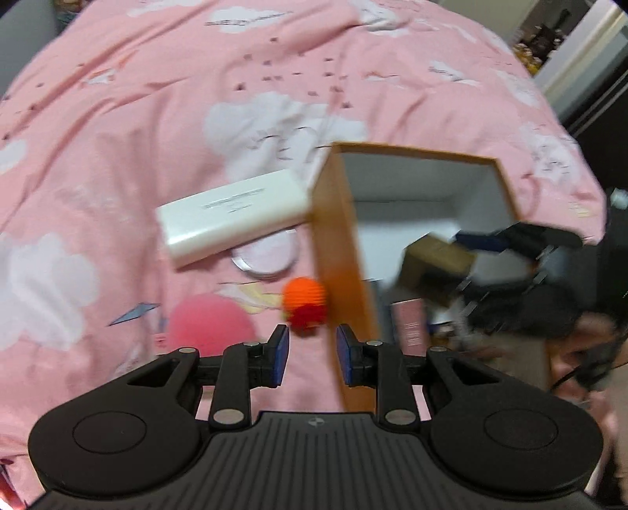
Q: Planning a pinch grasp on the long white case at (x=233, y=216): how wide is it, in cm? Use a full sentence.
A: The true width of the long white case at (x=233, y=216) is 6.5 cm.
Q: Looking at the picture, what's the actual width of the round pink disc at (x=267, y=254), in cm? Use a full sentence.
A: The width across the round pink disc at (x=267, y=254) works out to 4.5 cm.
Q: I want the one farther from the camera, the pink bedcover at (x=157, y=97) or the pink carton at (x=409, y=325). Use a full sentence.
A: Depth comparison of the pink bedcover at (x=157, y=97) and the pink carton at (x=409, y=325): the farther is the pink bedcover.
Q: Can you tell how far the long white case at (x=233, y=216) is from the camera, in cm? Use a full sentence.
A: In camera coordinates, the long white case at (x=233, y=216) has a depth of 28.2 cm.
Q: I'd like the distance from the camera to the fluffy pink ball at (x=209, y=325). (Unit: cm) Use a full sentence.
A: From the lens, the fluffy pink ball at (x=209, y=325) is about 20.9 cm away.
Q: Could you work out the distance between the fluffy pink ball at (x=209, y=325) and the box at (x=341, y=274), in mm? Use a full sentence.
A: Measured point to point, the fluffy pink ball at (x=209, y=325) and the box at (x=341, y=274) are 115 mm apart.
